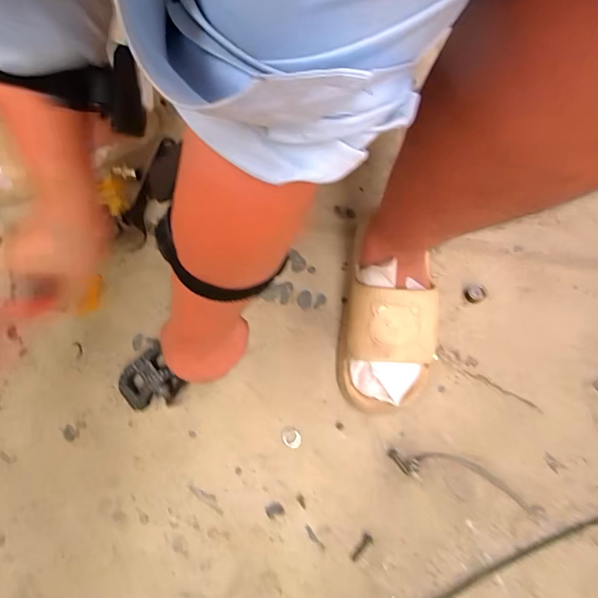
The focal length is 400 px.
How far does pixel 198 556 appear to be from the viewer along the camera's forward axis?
1.535ft

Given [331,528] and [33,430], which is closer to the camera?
[331,528]

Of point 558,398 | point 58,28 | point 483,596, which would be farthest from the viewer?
point 558,398

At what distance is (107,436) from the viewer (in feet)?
1.684

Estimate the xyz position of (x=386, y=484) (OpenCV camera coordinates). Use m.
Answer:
(0.106, 0.226, 0.482)

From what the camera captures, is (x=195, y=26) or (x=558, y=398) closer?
(x=195, y=26)

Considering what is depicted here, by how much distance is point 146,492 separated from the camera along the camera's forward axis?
491 mm

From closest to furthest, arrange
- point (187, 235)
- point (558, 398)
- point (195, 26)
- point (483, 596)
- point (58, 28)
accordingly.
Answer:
point (195, 26) → point (187, 235) → point (58, 28) → point (483, 596) → point (558, 398)

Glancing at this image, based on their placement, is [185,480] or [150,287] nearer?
[185,480]

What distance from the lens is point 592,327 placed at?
535 mm

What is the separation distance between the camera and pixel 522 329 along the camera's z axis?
0.532 meters

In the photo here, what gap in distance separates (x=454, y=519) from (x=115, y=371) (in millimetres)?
470

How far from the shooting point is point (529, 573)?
0.456 m

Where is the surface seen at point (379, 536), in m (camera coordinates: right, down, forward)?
(0.095, 0.279, 0.466)

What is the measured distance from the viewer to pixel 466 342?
53.0 cm

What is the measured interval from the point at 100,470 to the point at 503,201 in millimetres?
535

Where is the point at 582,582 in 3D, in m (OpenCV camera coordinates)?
(0.325, 0.324, 0.453)

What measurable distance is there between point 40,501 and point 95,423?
0.108 meters

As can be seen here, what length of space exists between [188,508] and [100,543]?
0.364 feet

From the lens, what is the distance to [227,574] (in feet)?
1.513

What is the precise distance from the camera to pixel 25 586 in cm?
46.7

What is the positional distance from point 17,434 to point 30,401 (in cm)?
4.2

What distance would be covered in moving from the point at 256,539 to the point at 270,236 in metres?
0.403
